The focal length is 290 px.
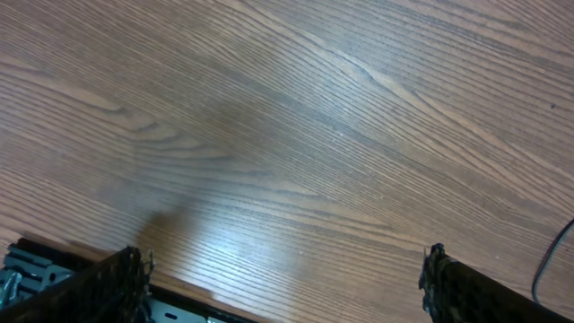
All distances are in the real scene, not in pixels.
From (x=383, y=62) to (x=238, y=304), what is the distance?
1.194 ft

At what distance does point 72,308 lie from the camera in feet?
0.215

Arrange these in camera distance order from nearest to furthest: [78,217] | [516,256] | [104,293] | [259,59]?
[104,293] → [259,59] → [78,217] → [516,256]

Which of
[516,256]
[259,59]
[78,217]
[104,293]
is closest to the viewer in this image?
[104,293]

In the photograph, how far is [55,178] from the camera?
34.4 centimetres

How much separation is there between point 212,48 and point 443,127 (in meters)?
0.290

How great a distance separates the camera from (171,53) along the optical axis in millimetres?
320

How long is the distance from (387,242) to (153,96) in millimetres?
344

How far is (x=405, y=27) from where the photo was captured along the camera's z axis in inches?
12.88

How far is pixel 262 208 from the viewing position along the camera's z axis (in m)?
0.368

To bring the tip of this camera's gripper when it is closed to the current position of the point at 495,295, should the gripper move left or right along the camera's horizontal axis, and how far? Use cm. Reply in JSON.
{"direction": "right", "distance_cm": 4.9}

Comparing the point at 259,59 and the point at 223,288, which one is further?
the point at 223,288

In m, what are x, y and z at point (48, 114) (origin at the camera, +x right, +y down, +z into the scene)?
(-0.271, -0.054, 0.327)

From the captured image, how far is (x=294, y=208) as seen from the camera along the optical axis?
1.214 feet

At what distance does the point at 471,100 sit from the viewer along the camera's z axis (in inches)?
13.79

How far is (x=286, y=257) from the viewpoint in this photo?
38.6 centimetres

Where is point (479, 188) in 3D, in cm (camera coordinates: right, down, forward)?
(25.0, 3.5, 37.8)

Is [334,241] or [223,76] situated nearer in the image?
[223,76]

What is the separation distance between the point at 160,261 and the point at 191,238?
54 millimetres

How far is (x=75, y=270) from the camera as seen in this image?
1.127 feet

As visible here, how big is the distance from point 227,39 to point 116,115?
0.504 feet

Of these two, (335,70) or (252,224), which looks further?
(252,224)

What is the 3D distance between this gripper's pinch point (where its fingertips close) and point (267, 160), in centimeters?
26.2

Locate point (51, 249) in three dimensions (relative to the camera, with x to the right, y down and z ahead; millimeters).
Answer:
(-280, 104, 341)

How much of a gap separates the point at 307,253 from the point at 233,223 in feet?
0.344

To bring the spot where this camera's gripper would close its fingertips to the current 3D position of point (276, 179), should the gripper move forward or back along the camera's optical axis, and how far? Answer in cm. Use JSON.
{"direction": "forward", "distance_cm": 26.5}

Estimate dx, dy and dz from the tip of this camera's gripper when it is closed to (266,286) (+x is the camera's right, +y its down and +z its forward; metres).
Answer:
(-0.028, 0.136, 0.299)
